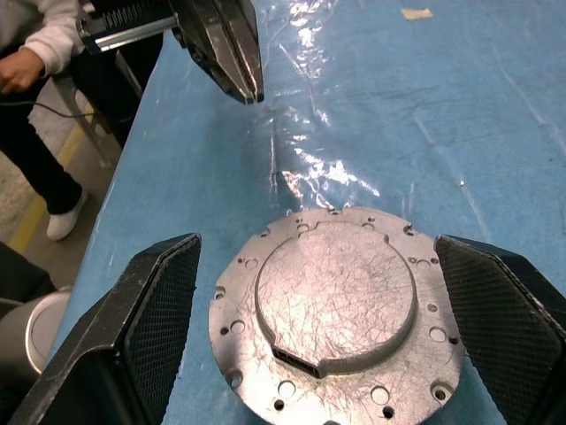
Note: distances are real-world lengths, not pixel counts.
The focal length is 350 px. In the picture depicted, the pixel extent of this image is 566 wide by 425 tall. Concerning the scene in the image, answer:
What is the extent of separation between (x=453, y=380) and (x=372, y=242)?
0.05 m

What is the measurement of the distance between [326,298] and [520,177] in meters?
0.15

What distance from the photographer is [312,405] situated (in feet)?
0.32

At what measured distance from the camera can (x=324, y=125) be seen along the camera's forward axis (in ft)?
0.85

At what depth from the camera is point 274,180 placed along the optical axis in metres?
0.23

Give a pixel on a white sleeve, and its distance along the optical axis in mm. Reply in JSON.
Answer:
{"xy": [40, 49], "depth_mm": 1017}

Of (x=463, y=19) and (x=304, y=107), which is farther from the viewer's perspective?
(x=463, y=19)

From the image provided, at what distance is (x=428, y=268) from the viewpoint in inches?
4.81

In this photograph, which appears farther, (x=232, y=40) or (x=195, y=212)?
(x=195, y=212)

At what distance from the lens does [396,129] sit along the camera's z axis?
24.1 centimetres

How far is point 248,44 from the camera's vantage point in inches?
5.34

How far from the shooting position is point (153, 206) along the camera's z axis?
0.780 ft

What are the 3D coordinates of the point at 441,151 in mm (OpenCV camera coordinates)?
(104, -39, 220)

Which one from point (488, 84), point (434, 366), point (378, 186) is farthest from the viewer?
point (488, 84)

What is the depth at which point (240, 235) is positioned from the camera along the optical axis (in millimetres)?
207

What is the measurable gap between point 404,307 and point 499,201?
0.394 feet

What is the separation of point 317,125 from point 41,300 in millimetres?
284

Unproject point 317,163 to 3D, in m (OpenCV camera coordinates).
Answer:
(0.027, -0.034, 0.235)
